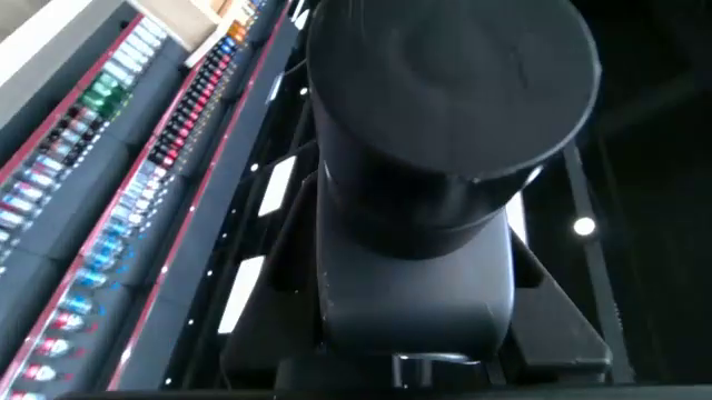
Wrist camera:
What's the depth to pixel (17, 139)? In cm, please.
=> Approx. 190 cm.
